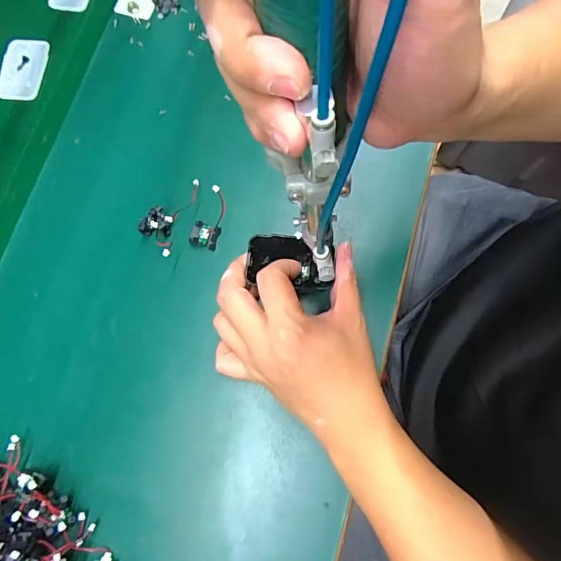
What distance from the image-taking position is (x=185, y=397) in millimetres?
356

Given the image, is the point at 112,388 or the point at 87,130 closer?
the point at 112,388

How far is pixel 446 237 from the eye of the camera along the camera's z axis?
49.0cm

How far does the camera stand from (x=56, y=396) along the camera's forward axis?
355mm

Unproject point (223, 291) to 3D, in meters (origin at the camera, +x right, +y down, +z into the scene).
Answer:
(-0.042, 0.008, 0.328)

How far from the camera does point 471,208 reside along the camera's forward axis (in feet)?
1.619

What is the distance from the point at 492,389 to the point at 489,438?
1.38 inches

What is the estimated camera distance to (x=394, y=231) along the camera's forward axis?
0.395 metres

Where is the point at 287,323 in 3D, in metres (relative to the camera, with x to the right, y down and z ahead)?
(0.005, 0.030, 0.300)

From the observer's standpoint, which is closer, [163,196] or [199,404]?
[199,404]

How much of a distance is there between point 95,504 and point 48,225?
238 mm

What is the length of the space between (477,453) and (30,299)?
0.378 metres

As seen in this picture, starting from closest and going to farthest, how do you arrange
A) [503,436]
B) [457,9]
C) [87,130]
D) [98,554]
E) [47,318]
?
1. [457,9]
2. [503,436]
3. [98,554]
4. [47,318]
5. [87,130]

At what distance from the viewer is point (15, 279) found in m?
0.383

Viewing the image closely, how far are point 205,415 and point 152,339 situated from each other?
77mm

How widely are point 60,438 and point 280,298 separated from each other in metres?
0.212

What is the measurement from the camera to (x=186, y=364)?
36.5 centimetres

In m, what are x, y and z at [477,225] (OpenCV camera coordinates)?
(0.218, -0.061, 0.486)

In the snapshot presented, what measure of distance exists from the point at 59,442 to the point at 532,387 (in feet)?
1.140

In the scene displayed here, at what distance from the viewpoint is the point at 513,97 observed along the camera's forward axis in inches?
7.88

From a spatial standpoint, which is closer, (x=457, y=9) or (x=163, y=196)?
(x=457, y=9)

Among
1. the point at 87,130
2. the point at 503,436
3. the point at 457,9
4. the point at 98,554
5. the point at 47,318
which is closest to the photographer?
the point at 457,9

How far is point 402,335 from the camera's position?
511 millimetres
